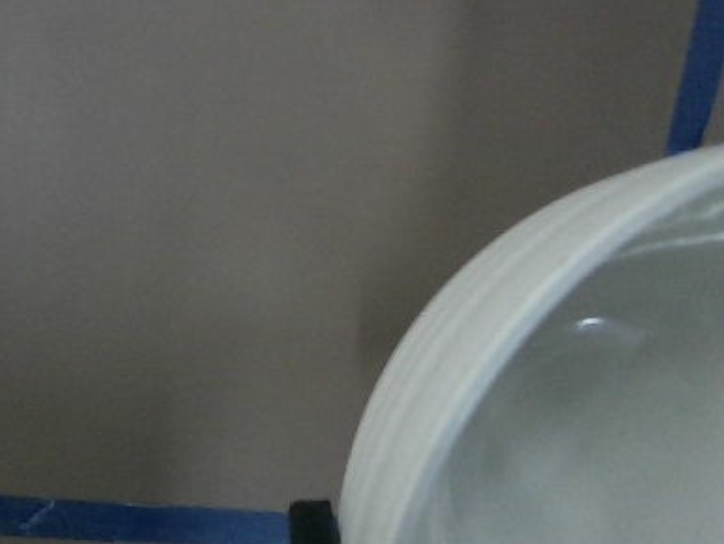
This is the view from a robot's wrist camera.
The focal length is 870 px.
> What depth does the camera see the surface at (503, 8) at?
1) 0.197 metres
2) 0.289 metres
1
> Tell me if the surface at (89, 191) is nearer to the camera than 0.1 metres.
1) Yes
2) No
2
> Does the surface at (715, 255) lie beyond 0.083 metres of the camera?
1) Yes
2) No
1
> Taking 0.4 metres as the threshold, is the surface at (566, 319) beyond it from the camera?
1) No
2) Yes
1
> For this image, determine the depth of the surface at (542, 379).
1) 0.212 metres
2) 0.120 metres
3) 0.376 metres
1
> Tell me how far into the scene the surface at (318, 428) sits, measured from the camera.
1) 0.208 metres
2) 0.297 metres
1
> Depth of the surface at (397, 307) from the viewer?
1) 0.206 metres
2) 0.948 metres
3) 0.442 metres
4) 2.034 metres
1
> Q: distance between the surface at (89, 191) and the surface at (397, 307)?
1) 0.075 metres
2) 0.111 metres
1
